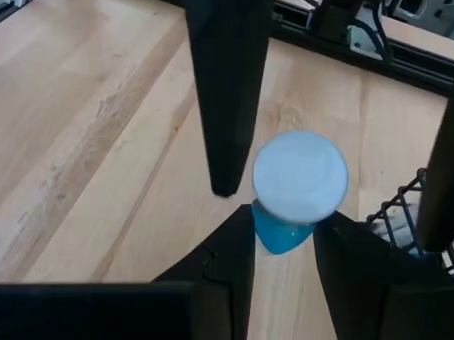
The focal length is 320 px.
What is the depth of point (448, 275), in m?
0.060
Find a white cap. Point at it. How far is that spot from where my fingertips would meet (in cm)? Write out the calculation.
Where the fingertips would meet: pixel (282, 216), depth ≈ 10.9 cm
White cap: pixel (300, 175), depth ≈ 7.3 cm
Ahead = object depth − fingertip depth = 7.3 − 10.9 = -3.6 cm
Right of the fingertips ≈ 0.1 cm
Down from the fingertips ≈ -1.5 cm
Distance = √(ahead² + right² + down²) = √((-3.6)² + 0.1² + (-1.5)²) = 3.9 cm
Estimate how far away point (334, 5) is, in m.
0.407
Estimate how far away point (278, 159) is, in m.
0.074
